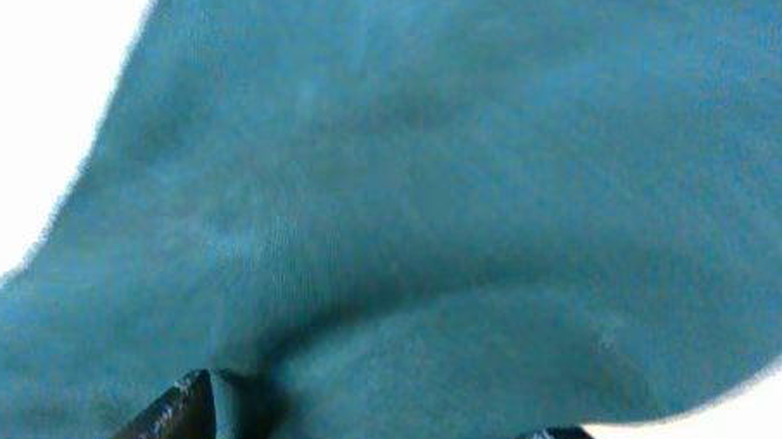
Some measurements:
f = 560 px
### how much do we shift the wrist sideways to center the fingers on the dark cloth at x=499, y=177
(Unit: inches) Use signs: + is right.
+1.1

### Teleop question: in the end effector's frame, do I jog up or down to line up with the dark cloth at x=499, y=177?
up

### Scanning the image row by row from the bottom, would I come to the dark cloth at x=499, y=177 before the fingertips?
no

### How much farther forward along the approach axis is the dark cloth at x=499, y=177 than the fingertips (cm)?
3.7

